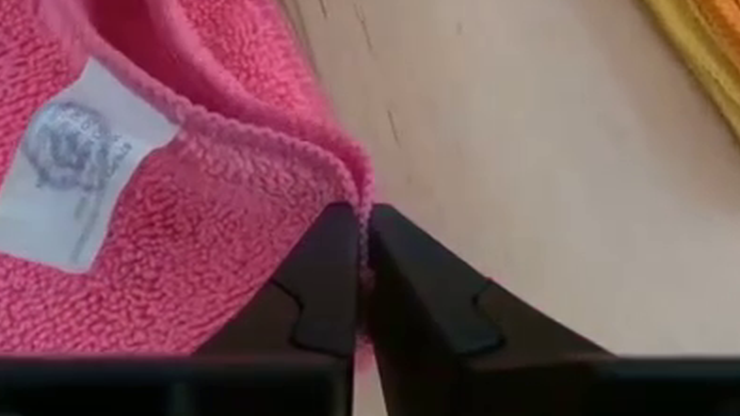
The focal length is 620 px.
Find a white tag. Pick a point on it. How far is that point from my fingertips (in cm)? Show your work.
Where the fingertips would meet: at (370, 226), depth ≈ 10.9 cm
White tag: at (70, 164), depth ≈ 11.7 cm
Ahead = object depth − fingertip depth = 11.7 − 10.9 = 0.8 cm
Right of the fingertips ≈ -5.7 cm
Down from the fingertips ≈ -1.0 cm
Distance = √(ahead² + right² + down²) = √(0.8² + (-5.7)² + (-1.0)²) = 5.8 cm
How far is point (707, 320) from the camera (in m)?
0.157
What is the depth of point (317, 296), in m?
0.071
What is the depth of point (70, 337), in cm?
13.4
